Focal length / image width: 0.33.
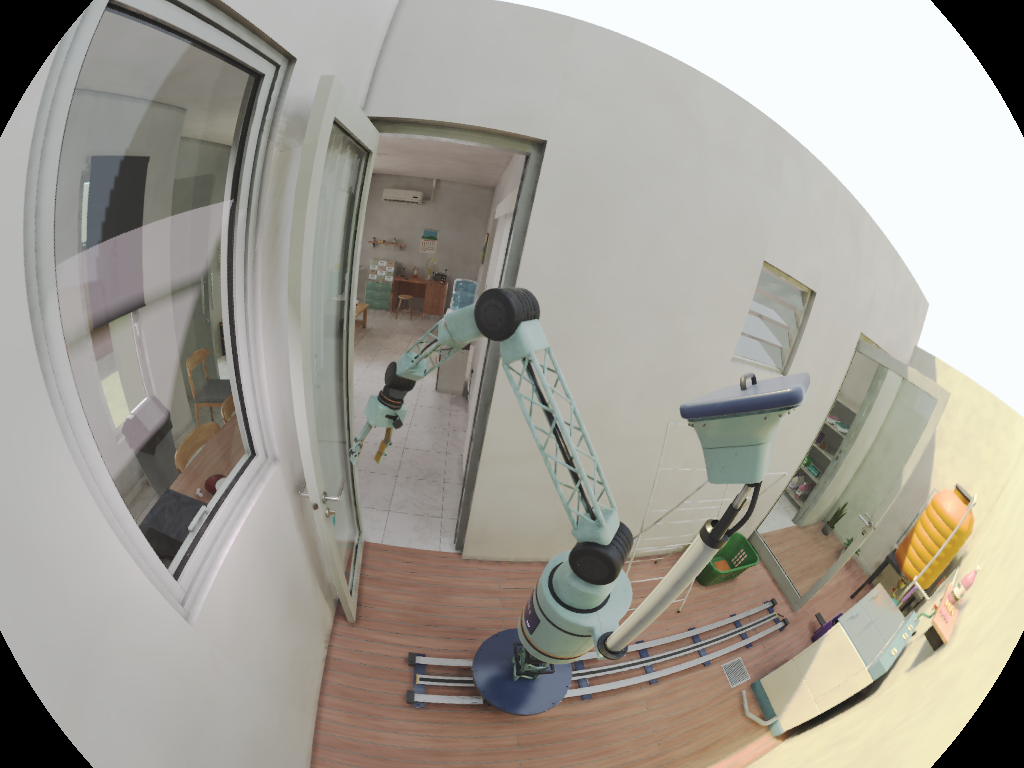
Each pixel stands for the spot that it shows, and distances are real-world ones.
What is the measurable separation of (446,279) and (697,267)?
20.050 ft

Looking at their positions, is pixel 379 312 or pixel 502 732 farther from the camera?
pixel 379 312

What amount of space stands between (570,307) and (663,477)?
4.148 feet

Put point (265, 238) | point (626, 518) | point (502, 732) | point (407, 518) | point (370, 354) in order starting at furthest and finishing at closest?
point (370, 354)
point (407, 518)
point (626, 518)
point (502, 732)
point (265, 238)

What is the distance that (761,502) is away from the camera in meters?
2.314

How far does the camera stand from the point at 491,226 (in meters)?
5.035

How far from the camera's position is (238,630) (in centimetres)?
54.9

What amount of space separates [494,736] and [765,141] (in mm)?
3268

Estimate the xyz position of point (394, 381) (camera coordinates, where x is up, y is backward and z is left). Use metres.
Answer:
(0.008, -1.019, 0.364)

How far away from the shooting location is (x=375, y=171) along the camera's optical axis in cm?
554.0

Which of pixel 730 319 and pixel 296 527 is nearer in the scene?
pixel 296 527

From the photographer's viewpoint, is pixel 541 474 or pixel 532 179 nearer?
pixel 532 179

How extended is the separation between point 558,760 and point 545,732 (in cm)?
18.4

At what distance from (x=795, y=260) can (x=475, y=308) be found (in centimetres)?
188.9

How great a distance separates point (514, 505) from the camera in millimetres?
1893

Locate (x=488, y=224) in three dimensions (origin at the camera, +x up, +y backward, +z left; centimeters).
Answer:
(316.8, -629.2, 46.7)

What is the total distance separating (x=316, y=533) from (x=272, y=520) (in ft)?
1.619

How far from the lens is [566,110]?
3.413ft

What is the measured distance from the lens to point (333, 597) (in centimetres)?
147.1

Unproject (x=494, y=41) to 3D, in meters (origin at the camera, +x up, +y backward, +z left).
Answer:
(1.358, -0.870, 0.069)

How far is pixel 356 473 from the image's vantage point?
1748mm

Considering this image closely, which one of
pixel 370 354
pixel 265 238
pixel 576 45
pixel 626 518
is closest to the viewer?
pixel 265 238

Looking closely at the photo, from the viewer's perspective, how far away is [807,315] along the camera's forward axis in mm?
1575
